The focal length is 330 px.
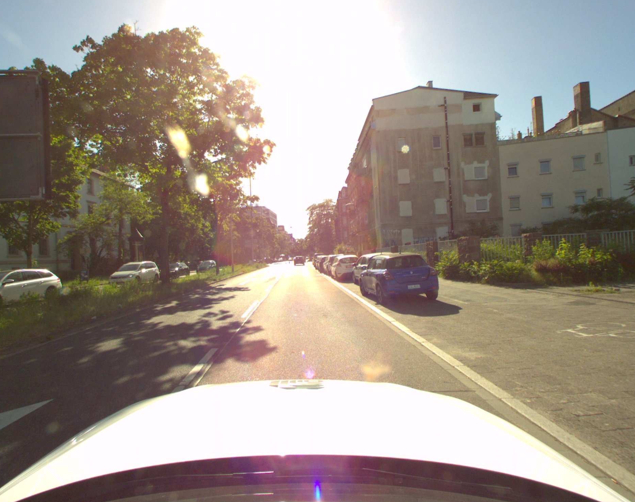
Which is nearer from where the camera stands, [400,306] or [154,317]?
[154,317]

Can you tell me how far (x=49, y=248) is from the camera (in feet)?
109

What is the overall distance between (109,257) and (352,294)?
121ft

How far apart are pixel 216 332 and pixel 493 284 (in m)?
10.1

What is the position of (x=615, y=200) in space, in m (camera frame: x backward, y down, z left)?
(-31.31, -4.33, -25.96)

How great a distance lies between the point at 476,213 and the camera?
38.4 meters

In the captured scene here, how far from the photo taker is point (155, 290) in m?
12.3

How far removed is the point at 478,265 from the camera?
13.5 metres

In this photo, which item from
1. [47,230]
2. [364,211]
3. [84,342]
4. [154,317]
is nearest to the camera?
[84,342]

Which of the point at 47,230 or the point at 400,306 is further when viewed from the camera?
the point at 47,230

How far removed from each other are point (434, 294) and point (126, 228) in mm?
50845

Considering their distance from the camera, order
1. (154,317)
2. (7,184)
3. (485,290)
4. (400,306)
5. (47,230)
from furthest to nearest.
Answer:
1. (47,230)
2. (485,290)
3. (400,306)
4. (154,317)
5. (7,184)

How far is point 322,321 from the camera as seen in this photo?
24.8ft

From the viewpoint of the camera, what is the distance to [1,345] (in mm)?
5142

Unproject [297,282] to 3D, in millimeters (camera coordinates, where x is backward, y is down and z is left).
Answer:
(-18196, 1747, 1204)

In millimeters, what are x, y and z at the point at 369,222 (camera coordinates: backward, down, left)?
(-45234, -3720, -6706)

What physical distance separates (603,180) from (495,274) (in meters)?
34.5

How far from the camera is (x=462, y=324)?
6.83 meters

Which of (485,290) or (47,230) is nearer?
(485,290)

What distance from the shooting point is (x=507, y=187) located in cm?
3842

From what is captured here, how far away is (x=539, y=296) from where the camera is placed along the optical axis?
31.1 feet

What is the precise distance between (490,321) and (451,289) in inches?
192

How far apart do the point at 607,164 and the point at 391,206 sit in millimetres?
21945
